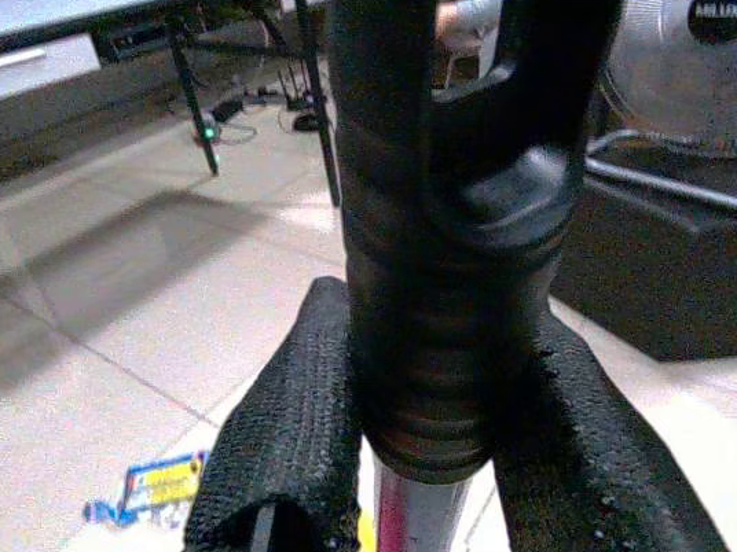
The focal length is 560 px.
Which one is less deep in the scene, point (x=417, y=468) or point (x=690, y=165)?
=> point (x=417, y=468)
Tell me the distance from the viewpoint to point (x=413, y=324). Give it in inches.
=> 2.4 inches
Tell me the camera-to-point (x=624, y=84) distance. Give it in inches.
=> 39.6 inches
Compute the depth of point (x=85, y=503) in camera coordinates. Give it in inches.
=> 37.7 inches
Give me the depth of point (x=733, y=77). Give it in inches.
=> 34.4 inches
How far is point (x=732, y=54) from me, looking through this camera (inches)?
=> 33.9 inches
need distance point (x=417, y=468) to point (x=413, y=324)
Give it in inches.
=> 1.3 inches
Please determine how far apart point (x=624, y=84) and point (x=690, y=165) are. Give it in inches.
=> 7.9 inches
